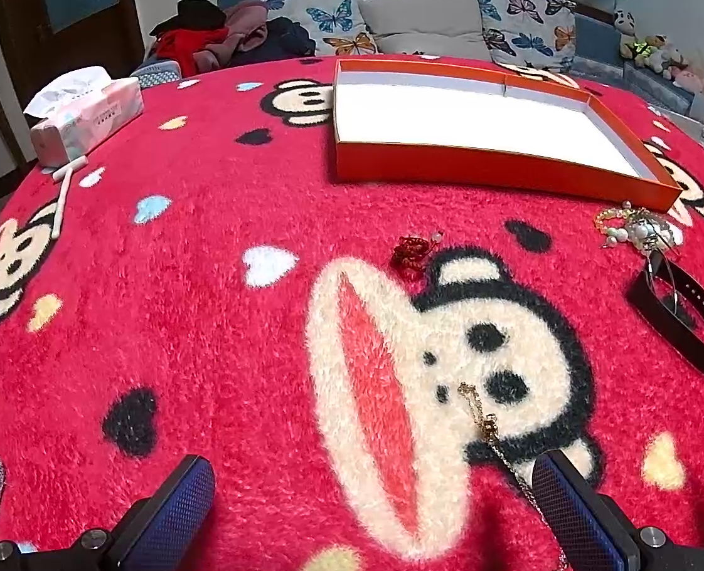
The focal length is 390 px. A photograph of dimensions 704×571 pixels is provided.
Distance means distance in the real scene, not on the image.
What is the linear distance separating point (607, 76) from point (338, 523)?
2.57 m

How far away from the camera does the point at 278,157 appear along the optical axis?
28.3cm

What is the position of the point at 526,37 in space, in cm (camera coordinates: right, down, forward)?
(82.2, -128.1, 148.9)

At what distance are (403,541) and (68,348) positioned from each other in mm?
200

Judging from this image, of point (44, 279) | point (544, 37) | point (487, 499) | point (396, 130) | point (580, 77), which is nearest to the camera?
point (487, 499)

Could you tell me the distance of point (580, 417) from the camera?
0.471ft

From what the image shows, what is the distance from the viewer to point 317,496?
0.13m

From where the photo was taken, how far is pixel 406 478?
5.18 inches

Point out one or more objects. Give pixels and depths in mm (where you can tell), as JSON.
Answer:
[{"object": "white stick", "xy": [67, 182], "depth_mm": 295}, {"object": "small red ornament", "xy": [413, 252], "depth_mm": 201}, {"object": "black wristband", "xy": [686, 321]}, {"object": "gold chain", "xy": [492, 430]}, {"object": "empty orange tray", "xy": [504, 167], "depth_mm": 244}, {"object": "pink tissue box", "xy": [87, 114], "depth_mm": 311}]

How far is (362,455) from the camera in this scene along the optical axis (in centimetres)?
13.8

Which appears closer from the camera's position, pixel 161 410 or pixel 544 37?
pixel 161 410

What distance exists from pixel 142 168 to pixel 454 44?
1.74m

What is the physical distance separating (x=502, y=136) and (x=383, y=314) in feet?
0.74

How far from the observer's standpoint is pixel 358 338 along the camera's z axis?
6.85 inches

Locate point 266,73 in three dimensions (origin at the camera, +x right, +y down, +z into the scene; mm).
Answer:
(-111, -279, 438)

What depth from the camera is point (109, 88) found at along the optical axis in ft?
1.10

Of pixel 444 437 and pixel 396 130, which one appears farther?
pixel 396 130

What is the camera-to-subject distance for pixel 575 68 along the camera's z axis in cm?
168.2
